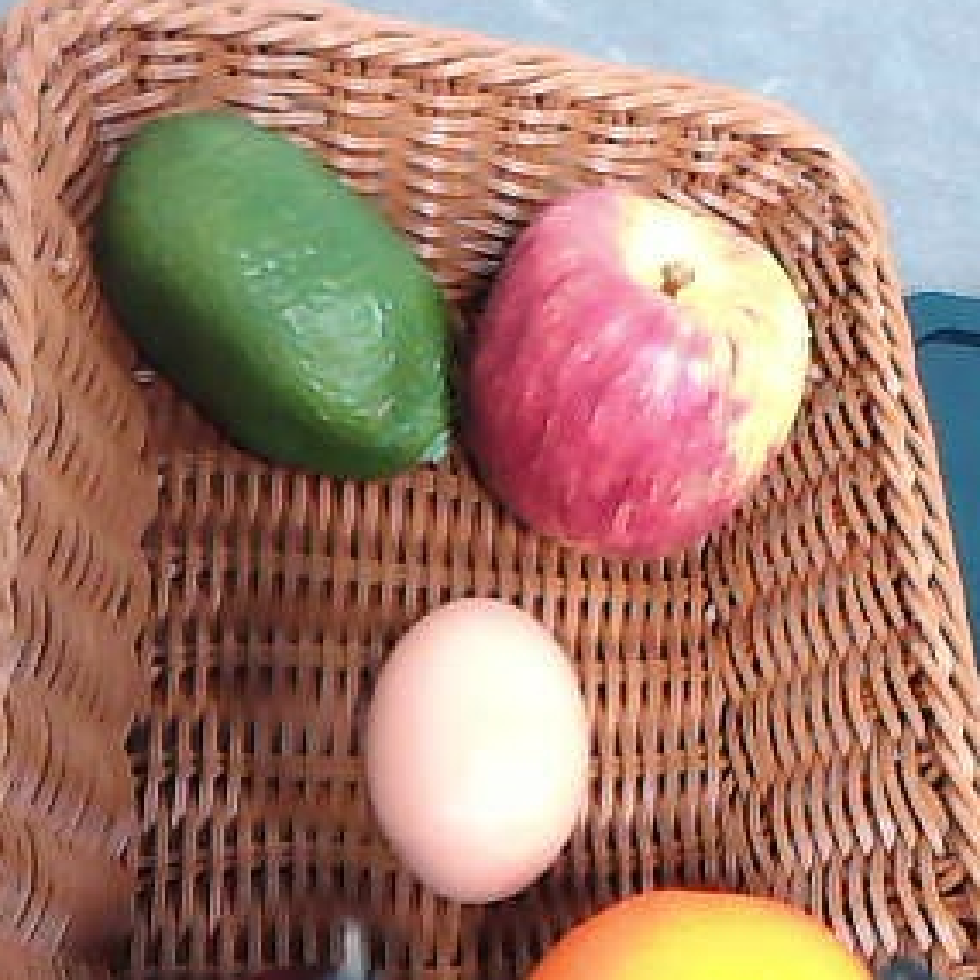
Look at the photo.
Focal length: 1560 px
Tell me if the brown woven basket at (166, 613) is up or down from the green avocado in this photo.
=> Down.
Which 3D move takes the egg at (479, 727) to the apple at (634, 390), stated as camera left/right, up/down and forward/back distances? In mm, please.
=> 29 mm to the right, 65 mm up, 14 mm forward.
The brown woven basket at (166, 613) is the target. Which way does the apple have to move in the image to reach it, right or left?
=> Left.
